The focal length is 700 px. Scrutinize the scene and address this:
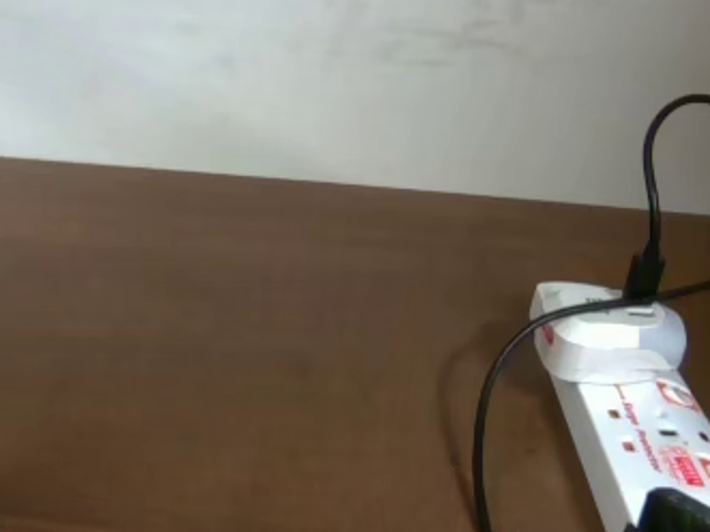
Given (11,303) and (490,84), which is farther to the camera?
(490,84)

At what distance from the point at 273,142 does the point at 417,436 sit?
33.6 cm

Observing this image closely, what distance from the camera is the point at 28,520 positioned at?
285 millimetres

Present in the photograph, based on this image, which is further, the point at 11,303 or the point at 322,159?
the point at 322,159

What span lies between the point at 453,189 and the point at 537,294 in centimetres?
21.2

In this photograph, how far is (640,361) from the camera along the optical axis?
36.7 cm

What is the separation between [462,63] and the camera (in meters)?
0.58

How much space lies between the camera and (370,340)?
42.6cm

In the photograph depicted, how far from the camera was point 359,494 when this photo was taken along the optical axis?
31.9 cm

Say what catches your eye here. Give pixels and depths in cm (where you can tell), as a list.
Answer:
- socket (635, 412): 35.0 cm
- cable (481, 500)

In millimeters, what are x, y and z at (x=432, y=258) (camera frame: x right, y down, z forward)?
(56, -6, 523)

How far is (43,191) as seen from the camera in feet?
1.83

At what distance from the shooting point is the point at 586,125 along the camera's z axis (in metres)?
0.60

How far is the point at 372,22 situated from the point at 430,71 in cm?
6.3

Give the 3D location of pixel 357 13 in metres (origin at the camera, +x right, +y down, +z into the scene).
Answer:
(0.001, -0.202, 0.557)

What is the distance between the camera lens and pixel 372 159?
61.9cm

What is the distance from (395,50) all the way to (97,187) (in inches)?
10.80

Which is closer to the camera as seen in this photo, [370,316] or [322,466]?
[322,466]
